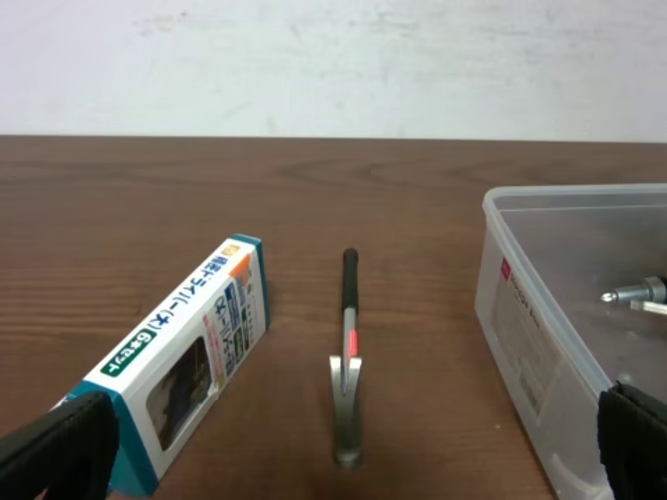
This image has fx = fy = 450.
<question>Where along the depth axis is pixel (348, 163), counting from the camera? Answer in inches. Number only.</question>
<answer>21.6</answer>
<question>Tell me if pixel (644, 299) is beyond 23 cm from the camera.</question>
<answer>yes</answer>
